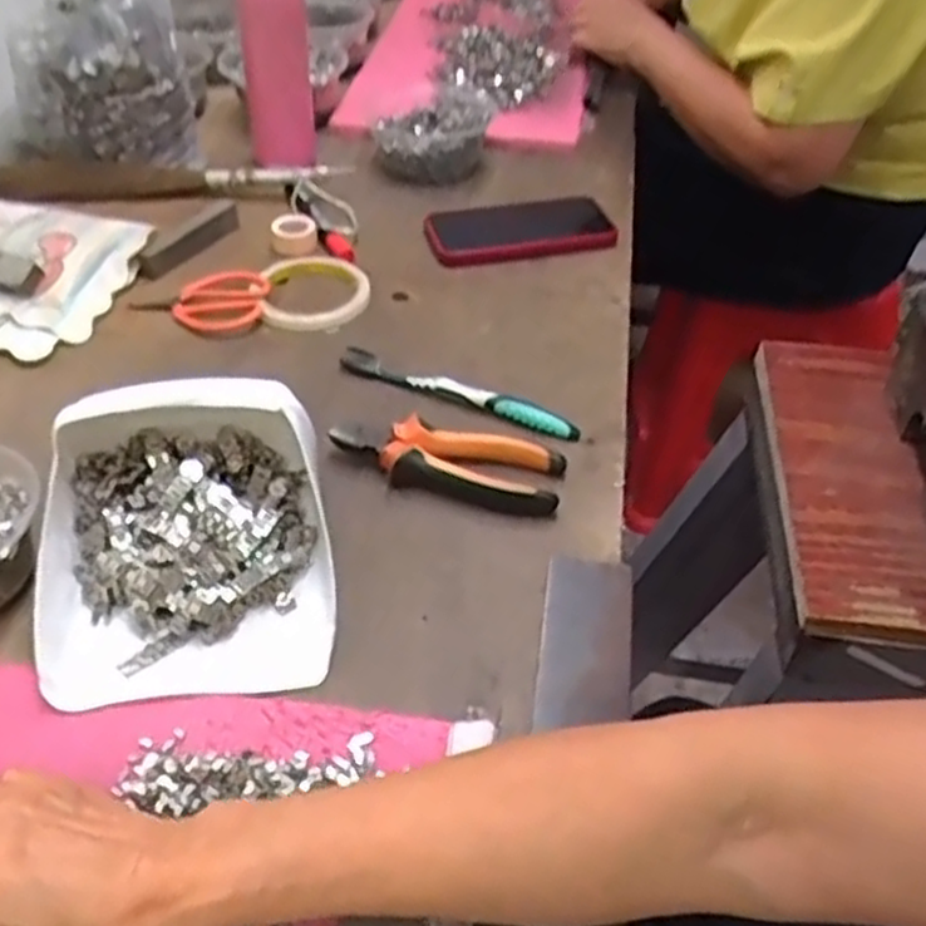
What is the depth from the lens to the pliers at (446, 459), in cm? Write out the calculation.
Edge pixels: (333, 442), (557, 495)
Real span parallel to the image plane ~ 15.1 cm
Apparent span = sqrt((557 - 333)**2 + (495 - 442)**2) = 230 px
Focal length ~ 910 px
Depth = focal length * real span / apparent span = 910 * 15.1 / 230 = 59.7 cm
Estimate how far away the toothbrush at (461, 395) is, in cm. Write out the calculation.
Edge pixels: (342, 355), (581, 432)
Real span parallel to the image plane ~ 18.1 cm
Apparent span = sqrt((581 - 342)**2 + (432 - 355)**2) = 251 px
Depth = focal length * real span / apparent span = 910 * 18.1 / 251 = 65.6 cm
